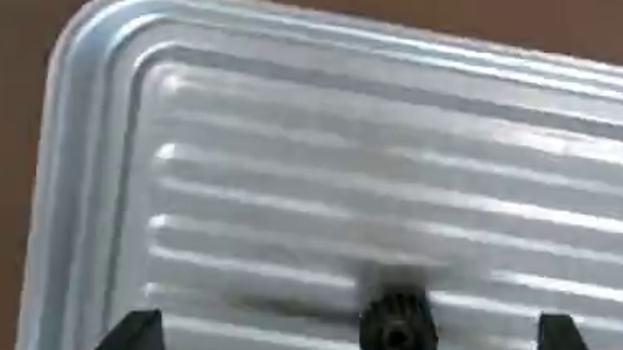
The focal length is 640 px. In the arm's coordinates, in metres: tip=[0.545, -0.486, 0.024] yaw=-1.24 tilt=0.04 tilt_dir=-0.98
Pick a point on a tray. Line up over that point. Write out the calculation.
Tray: at (248, 159)
Where the gripper would land: (357, 282)
Gap right in the image ≈ -0.030 m
Gap up in the image ≈ 0.036 m
Image right, in the arm's axes = (cos(yaw), sin(yaw)) = (cos(-1.24), sin(-1.24)) = (0.325, -0.946)
Image up, in the arm's axes = (-sin(yaw), cos(yaw)) = (0.946, 0.325)
Move = gap right · image right + gap up · image up = -0.030 · (0.325, -0.946) + 0.036 · (0.946, 0.325) = (0.024, 0.040) m
Target = tip + move = (0.545, -0.486) + (0.024, 0.040) = (0.569, -0.446) m
Distance to move = √(0.024² + 0.040²) = 0.047 m
Lined up to begin with (within 0.02 m)? 0.047 ≥ 0.02, so no
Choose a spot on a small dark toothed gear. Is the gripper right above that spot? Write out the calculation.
Small dark toothed gear: at (398, 332)
Where the gripper would land: (357, 282)
Gap right in the image ≈ 0.011 m
Gap up in the image ≈ -0.012 m
Image right, in the arm's axes = (cos(yaw), sin(yaw)) = (cos(-1.24), sin(-1.24)) = (0.325, -0.946)
Image up, in the arm's axes = (-sin(yaw), cos(yaw)) = (0.946, 0.325)
Move = gap right · image right + gap up · image up = 0.011 · (0.325, -0.946) + (-0.012) · (0.946, 0.325) = (-0.008, -0.014) m
Target = tip + move = (0.545, -0.486) + (-0.008, -0.014) = (0.537, -0.500) m
Distance to move = √((-0.008)² + (-0.014)²) = 0.016 m
Lined up (within 0.02 m)? 0.016 < 0.02, so yes
